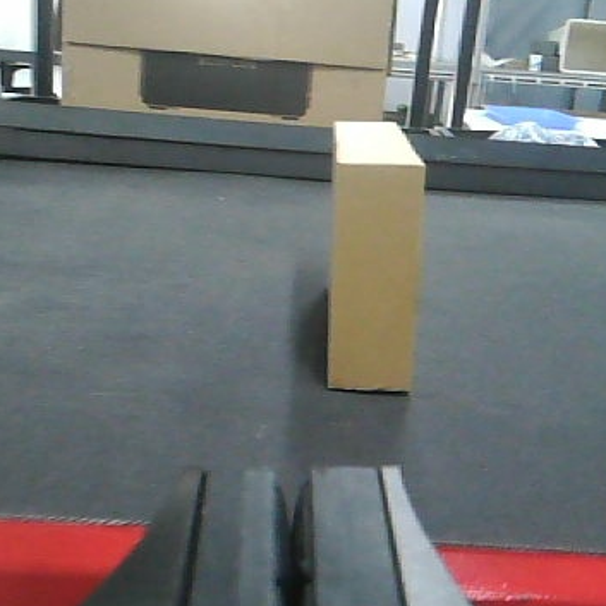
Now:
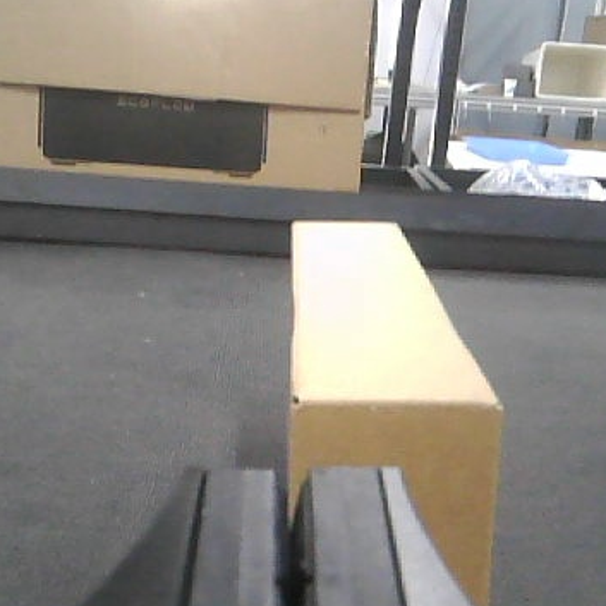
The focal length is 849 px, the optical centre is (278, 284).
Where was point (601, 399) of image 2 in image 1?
[586, 298]
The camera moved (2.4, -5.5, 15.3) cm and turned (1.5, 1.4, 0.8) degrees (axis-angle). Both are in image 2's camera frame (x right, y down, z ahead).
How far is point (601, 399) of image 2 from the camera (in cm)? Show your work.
In image 1: (586, 298)
Lens distortion: small
With the camera's turn undone = (586, 298) rotated by (-1.5, -1.4, -0.8) degrees = (563, 316)
Disparity in y = 316 − 399 = -83 px
Pixels from centre = 316 − 284 = 32 px
Depth = (focal length × move down − pixels from centre × move ahead) ÷ disparity = (849 × (-5.5) − 32 × 15.3) ÷ (-83) = (-4669.5 − 489.6) ÷ (-83) = -5159.1 ÷ (-83) = 62.2 cm
